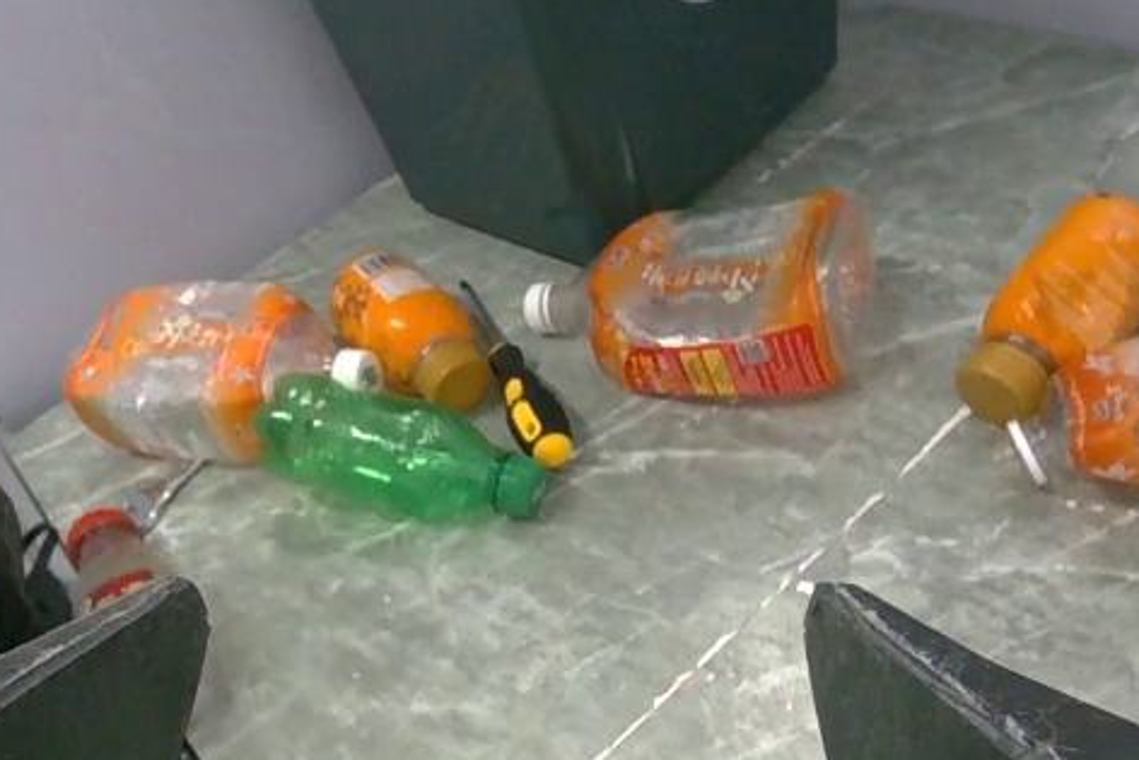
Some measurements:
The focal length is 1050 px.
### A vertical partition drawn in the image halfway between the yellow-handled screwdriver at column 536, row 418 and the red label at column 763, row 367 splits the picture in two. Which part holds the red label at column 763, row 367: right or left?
right

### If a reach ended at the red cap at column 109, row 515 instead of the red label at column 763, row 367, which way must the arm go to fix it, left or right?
right

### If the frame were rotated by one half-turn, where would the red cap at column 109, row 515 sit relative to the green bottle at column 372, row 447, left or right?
right

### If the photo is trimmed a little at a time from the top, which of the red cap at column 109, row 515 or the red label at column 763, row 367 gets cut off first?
the red label

